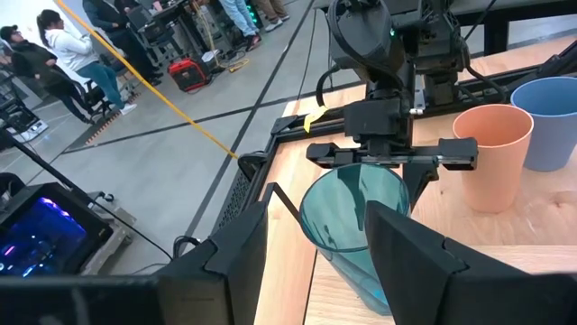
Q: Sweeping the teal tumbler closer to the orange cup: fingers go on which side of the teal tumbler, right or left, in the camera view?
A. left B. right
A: A
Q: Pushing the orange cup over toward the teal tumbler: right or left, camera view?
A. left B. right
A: A
